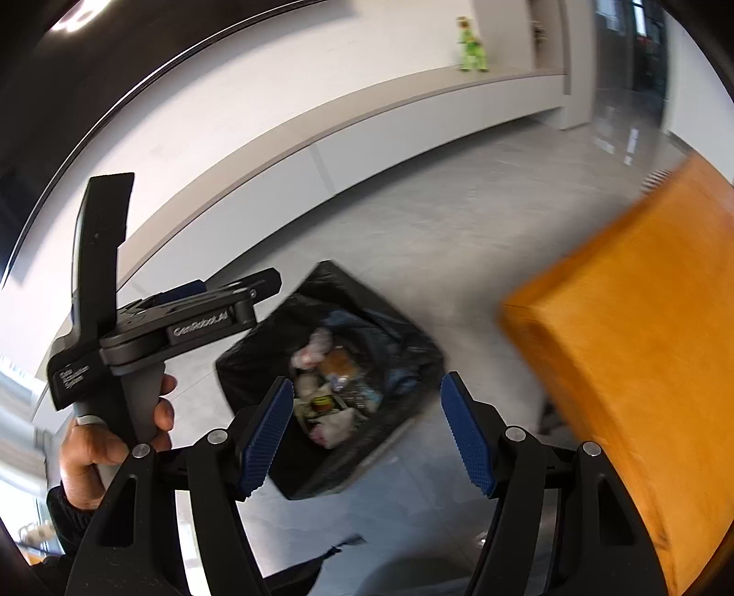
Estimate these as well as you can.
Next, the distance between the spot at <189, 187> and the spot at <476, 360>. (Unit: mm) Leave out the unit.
971
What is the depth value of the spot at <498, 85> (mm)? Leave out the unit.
674
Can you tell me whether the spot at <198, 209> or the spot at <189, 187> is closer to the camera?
spot at <198, 209>
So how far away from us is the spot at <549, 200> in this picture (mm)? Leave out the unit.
781
